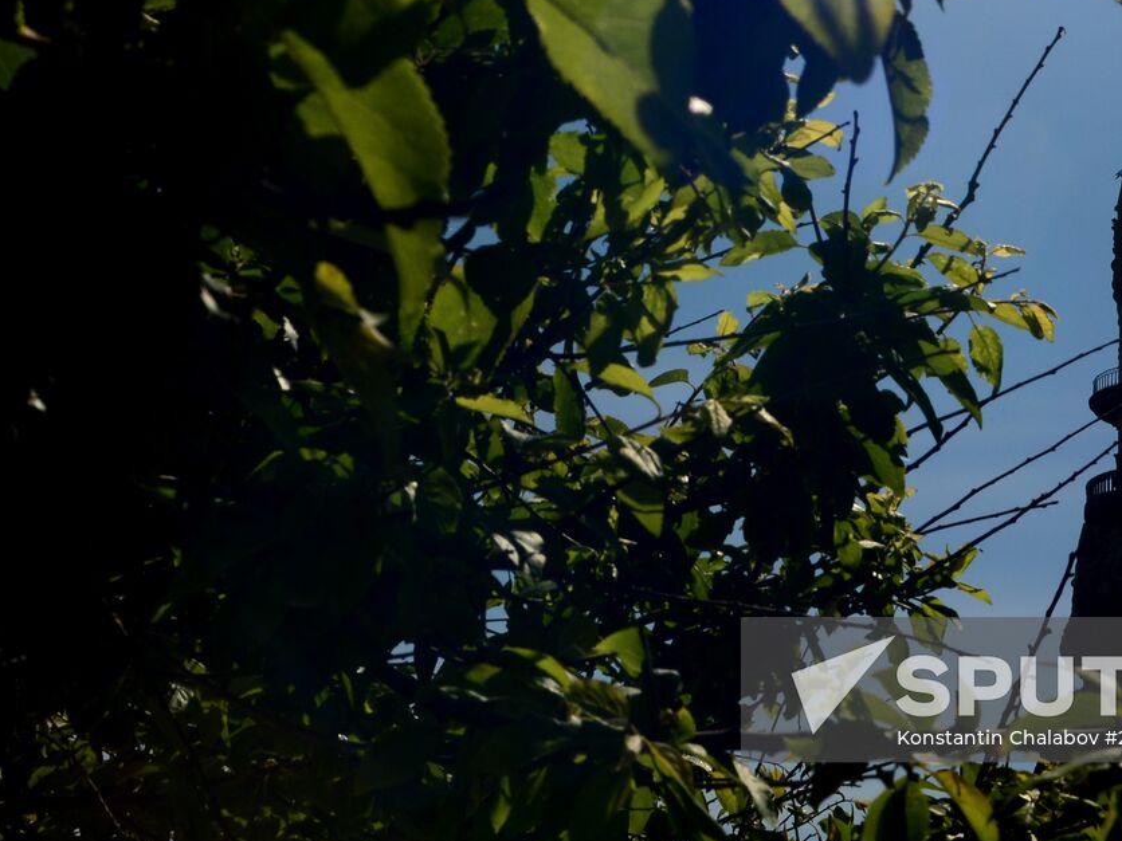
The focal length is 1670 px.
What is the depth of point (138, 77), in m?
0.447
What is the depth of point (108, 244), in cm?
46.1
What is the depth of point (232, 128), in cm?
43.8
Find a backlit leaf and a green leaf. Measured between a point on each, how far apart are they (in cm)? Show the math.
Backlit leaf: pixel (604, 12), depth ≈ 38.8 cm
Green leaf: pixel (388, 157), depth ≈ 38.3 cm
Difference in the image plane ≈ 6.0 cm
Depth difference = 38.8 − 38.3 = 0.5 cm
Distance = √(difference in the image plane² + depth difference²) = √(6.0² + 0.5²) = 6.0 cm
